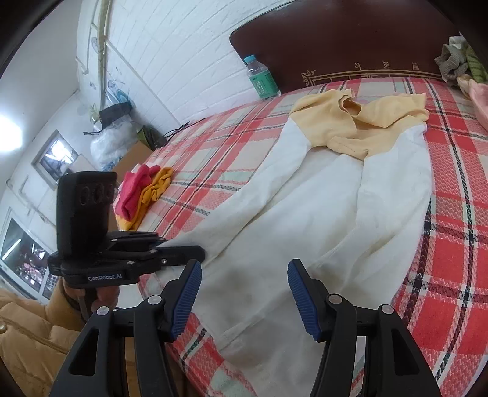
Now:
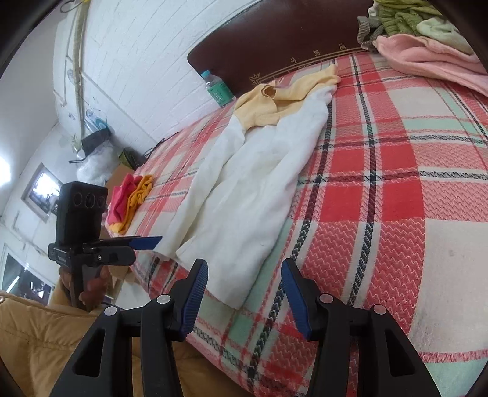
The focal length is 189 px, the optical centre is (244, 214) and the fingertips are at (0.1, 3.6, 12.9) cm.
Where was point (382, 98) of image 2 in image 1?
[476, 165]
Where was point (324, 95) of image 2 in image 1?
[420, 138]
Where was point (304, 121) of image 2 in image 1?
[408, 176]
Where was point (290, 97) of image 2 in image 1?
[374, 122]
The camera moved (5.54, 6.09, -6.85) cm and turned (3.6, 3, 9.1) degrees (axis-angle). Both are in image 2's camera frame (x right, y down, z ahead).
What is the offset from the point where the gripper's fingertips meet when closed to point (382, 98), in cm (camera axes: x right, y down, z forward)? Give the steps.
Match in image 1: (476, 165)
Lens distortion: too large to triangulate
Depth by eye ≈ 15.2 cm
Right of the camera ≈ 17.1 cm
Down from the camera ≈ -14.4 cm
Offset = (right, down, depth) - fingertips = (17.1, -14.4, 15.2) - (0.1, 3.6, 12.9) = (17.0, -18.0, 2.3) cm
If I closed now, would that point be between the fingertips? no
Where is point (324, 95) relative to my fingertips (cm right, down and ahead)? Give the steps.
Match in image 1: (420, 138)
Lens distortion: too large to triangulate
Depth by eye ≈ 20.6 cm
Right of the camera ≈ 11.0 cm
Down from the camera ≈ -16.5 cm
Offset = (right, down, depth) - fingertips = (11.0, -16.5, 20.6) - (0.1, 3.6, 12.9) = (10.9, -20.1, 7.7) cm
If I closed now, would that point be between the fingertips? no
